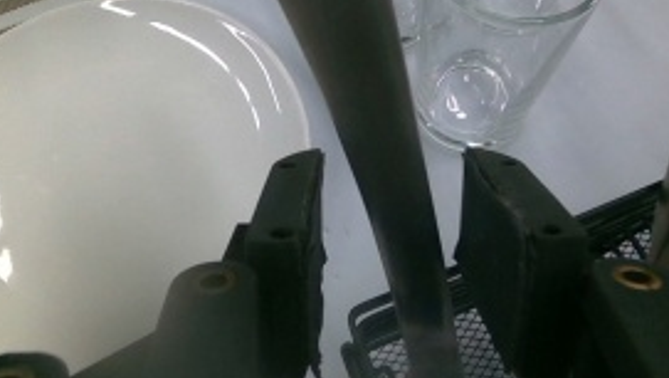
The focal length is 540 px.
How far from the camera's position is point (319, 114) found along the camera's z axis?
27.7 centimetres

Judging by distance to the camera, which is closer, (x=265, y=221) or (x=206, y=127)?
(x=265, y=221)

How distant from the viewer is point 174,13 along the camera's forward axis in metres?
0.281

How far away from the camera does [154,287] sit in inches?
9.48

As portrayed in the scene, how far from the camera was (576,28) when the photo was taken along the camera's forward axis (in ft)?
0.561

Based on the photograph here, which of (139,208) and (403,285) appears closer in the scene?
(403,285)

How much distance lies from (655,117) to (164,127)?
0.814 feet

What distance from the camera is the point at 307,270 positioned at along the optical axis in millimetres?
78

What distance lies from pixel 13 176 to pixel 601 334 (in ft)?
0.915

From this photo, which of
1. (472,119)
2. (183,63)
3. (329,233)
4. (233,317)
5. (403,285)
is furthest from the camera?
(183,63)

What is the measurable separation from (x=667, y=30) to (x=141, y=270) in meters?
0.296

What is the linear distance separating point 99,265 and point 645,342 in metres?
0.238

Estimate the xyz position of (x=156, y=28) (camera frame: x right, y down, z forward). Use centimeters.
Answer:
(-9.5, -8.6, 28.4)

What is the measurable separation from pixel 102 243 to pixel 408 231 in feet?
0.695

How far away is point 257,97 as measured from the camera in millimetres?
265

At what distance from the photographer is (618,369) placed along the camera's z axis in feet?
0.199

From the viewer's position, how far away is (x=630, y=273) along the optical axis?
71 millimetres

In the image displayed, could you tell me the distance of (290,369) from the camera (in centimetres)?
8.2

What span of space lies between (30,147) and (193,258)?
108 millimetres

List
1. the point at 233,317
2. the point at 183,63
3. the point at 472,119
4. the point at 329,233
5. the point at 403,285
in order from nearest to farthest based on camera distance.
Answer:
the point at 233,317
the point at 403,285
the point at 472,119
the point at 329,233
the point at 183,63

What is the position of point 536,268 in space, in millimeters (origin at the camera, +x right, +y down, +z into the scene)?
(28, 11, 75)

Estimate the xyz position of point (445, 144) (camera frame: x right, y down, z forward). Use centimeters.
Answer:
(5.5, -2.2, 26.3)

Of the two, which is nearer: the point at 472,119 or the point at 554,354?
the point at 554,354
